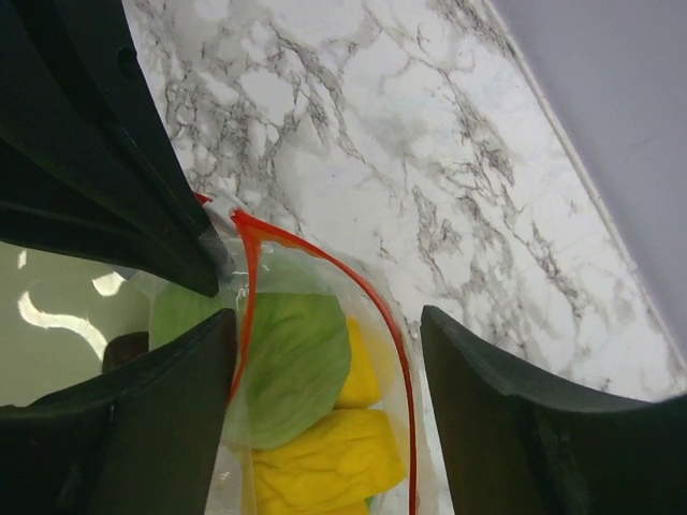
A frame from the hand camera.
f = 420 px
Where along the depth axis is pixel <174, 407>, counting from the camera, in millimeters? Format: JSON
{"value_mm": 91}
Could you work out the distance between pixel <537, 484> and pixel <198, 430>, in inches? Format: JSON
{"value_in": 3.1}
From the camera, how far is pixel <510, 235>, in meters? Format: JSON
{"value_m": 0.400}
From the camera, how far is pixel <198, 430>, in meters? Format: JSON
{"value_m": 0.105}
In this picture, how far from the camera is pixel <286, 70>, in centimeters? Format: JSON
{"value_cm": 38.7}
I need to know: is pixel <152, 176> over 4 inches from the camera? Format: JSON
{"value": true}
